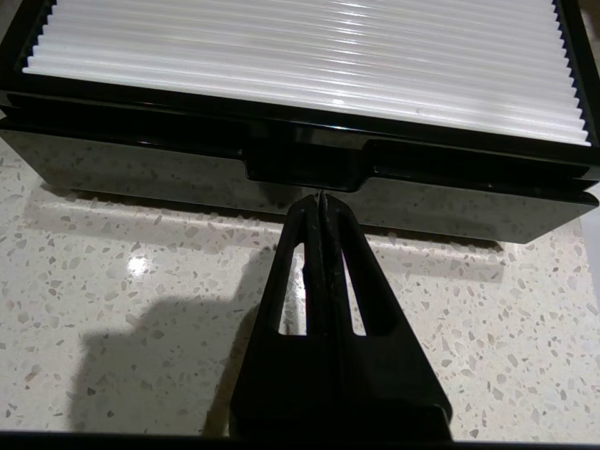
how much further back is the point at 579,257 compared to the drawer notch at 306,170 -> 58 millimeters
What is the direct line distance between the drawer notch at 306,170 and the point at 150,254? -> 81 millimeters
Estimate how far the point at 270,19 lies from the point at 199,375 in the physical scene. -> 142 millimeters
Not the pixel distance, the real one: how far is the point at 402,230 from the point at 6,53? -> 173 millimeters
Which one is deeper in the image, the point at 150,254 or the point at 470,106? -> The point at 150,254
Checking: how far is the point at 270,19 from my camera right now? -> 155 millimeters
